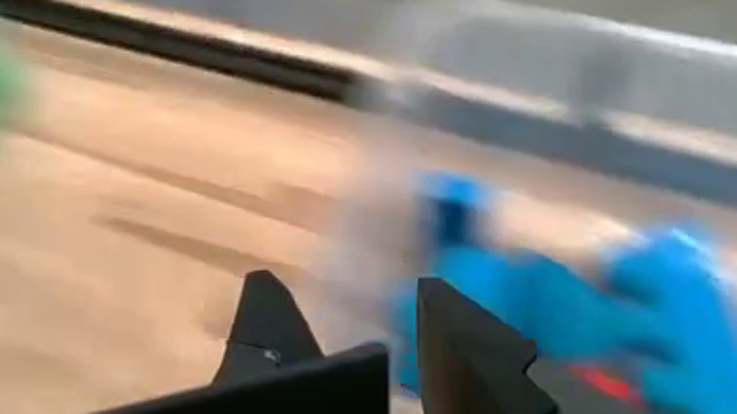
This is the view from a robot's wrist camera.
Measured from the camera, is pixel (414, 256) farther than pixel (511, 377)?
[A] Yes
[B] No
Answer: A
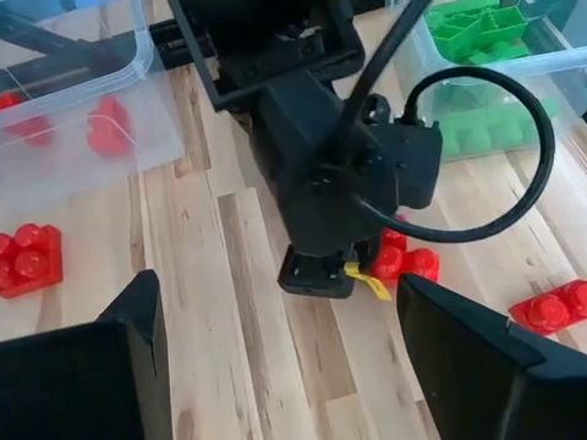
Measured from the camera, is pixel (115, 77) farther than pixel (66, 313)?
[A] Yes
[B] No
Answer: B
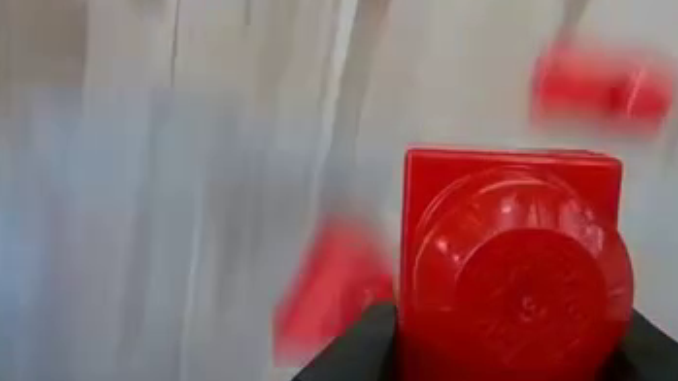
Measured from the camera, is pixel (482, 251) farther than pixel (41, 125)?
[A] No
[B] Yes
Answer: A
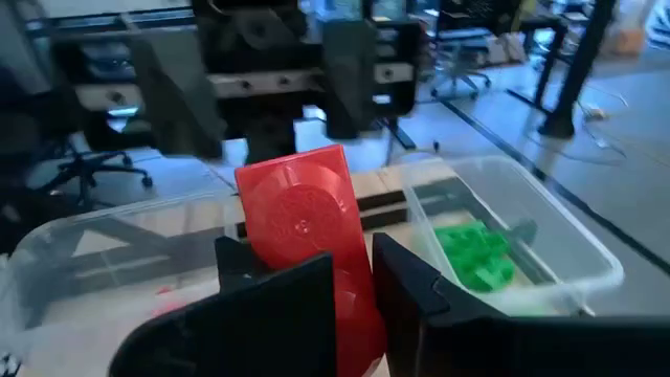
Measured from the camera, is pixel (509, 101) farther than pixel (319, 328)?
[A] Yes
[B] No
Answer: A
